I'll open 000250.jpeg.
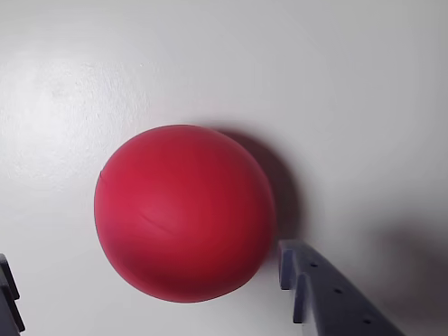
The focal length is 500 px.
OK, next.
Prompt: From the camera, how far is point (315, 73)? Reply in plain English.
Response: Depth: 20.3 centimetres.

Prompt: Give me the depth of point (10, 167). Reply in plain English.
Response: Its depth is about 21.7 centimetres.

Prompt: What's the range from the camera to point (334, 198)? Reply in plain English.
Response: I'd say 20.7 centimetres.

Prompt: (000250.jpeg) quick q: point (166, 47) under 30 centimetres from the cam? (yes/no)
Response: Yes

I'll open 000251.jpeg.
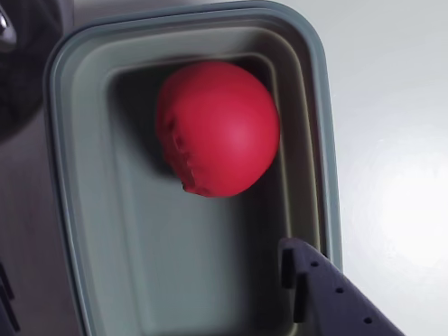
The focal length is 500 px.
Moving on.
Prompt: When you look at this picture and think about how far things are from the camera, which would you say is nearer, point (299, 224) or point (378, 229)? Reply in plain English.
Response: Point (299, 224) is nearer the lens.

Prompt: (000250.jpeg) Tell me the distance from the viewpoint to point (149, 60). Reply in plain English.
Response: It's about 20.9 centimetres away.

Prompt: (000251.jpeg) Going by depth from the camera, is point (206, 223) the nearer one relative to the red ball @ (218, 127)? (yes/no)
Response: No

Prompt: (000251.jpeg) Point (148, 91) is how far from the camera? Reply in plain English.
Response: Estimated at 26.4 centimetres.

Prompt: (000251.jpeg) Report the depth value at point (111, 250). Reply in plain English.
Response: About 24.6 centimetres from the camera.

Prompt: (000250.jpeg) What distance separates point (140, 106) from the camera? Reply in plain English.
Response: Depth: 21.2 centimetres.

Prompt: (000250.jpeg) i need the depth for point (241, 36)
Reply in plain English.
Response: It's roughly 20.4 centimetres from the lens.

